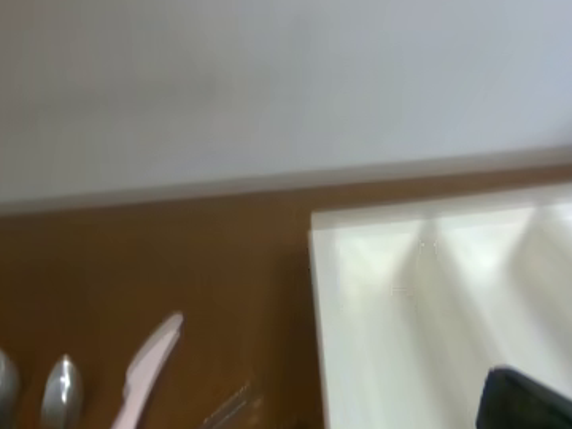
**From the camera, how far is the spot at (409, 169)?
A: 36.7 centimeters
B: 62.4 centimeters**
B

**Is it the case that the spot at (10, 124) lies farther from the camera than the spot at (331, 425)?
A: No
B: Yes**
B

**How far does the camera sit from the spot at (536, 331)?
A: 36.7 centimeters
B: 53.2 centimeters
C: 25.3 centimeters**
A

